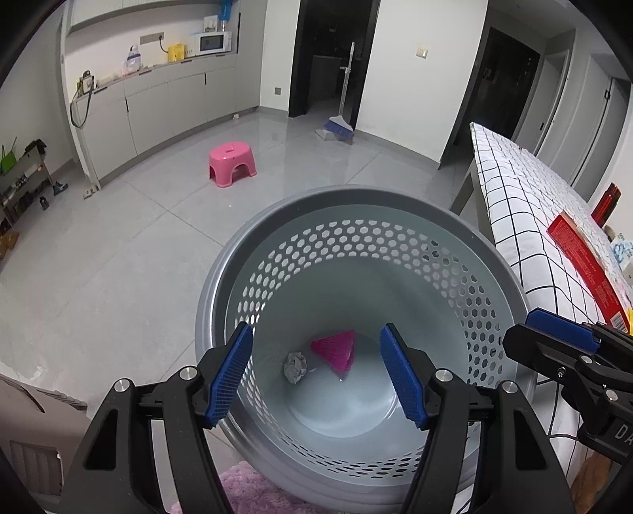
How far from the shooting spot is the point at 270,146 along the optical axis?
1.828 m

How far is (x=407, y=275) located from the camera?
0.282 metres

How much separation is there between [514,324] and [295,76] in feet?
9.261

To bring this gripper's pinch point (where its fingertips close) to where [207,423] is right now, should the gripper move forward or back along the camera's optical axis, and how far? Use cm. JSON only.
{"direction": "back", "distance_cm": 7.3}

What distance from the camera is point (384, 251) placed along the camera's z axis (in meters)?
0.274

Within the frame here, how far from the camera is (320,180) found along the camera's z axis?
1.558 metres

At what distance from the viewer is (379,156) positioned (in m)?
1.939

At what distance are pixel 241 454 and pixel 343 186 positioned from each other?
8.86 inches

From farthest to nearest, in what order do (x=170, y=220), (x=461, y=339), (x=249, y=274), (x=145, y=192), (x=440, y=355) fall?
(x=145, y=192) > (x=170, y=220) > (x=440, y=355) > (x=461, y=339) > (x=249, y=274)

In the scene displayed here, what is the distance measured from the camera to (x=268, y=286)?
0.750ft

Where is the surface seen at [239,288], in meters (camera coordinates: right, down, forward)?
(-0.059, 0.018, 0.176)

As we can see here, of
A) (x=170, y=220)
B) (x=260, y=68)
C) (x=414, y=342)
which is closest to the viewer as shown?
(x=414, y=342)

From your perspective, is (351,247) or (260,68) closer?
(351,247)

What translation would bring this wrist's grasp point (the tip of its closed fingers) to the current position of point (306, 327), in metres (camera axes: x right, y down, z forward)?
(-0.015, 0.054, 0.203)

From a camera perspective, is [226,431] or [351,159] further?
[351,159]

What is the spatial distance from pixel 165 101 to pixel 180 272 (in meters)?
1.661

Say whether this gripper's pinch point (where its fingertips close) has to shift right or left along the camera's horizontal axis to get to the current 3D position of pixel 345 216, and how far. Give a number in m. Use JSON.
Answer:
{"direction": "right", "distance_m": 0.028}

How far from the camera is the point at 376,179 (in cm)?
165.9

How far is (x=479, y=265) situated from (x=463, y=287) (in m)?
0.034

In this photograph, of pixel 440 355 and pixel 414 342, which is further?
pixel 414 342

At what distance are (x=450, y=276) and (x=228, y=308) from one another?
8.85 inches

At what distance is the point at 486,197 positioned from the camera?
330mm

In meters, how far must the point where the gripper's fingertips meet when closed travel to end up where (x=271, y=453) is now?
0.073

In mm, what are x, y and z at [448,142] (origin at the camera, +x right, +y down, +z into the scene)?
(1223, -1144, 1820)

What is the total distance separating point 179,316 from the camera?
839 millimetres

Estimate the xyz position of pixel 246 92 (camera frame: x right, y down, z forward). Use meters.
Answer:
(-0.804, -1.959, 2.159)

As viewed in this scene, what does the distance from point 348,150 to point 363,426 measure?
2069mm
